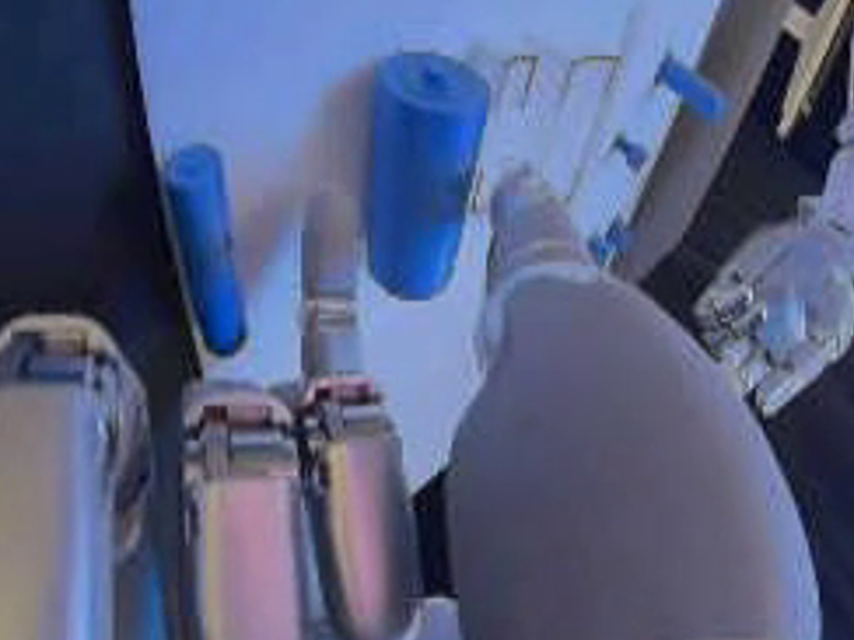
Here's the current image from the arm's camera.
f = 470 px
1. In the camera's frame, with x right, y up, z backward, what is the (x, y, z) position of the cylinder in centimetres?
(0.2, 3.5, -12.6)
